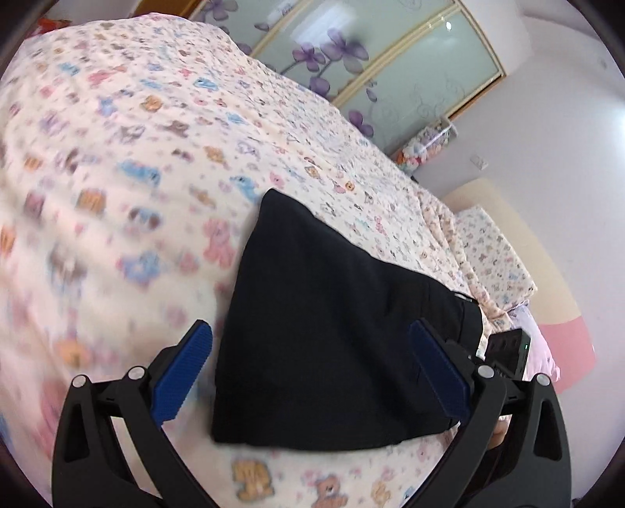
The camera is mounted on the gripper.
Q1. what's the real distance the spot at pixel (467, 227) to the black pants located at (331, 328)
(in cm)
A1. 130.7 centimeters

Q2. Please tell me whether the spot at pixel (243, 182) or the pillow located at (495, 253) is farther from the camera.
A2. the pillow located at (495, 253)

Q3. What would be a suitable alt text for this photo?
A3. A gripper reaches toward a dark piece of clothing lying on a bed with a patterned sheet.

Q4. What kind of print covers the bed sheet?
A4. It has a print of small, colorful cartoon animals, including teddy bears.

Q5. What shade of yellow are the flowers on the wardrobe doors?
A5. The flowers on the wardrobe doors are purple, not yellow.

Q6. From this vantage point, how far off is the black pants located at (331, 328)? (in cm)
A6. 20.9 centimeters

